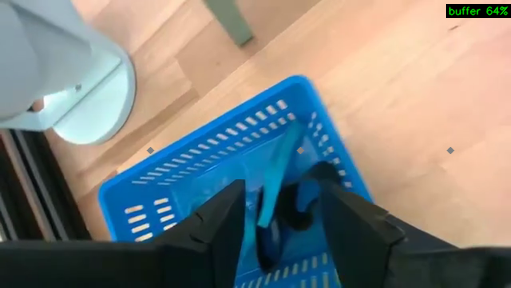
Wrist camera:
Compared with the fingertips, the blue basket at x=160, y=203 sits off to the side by 3.4 in left.
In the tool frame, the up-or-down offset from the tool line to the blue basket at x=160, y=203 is 2.2 in down.
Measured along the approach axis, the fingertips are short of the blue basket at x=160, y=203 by 3.1 in.
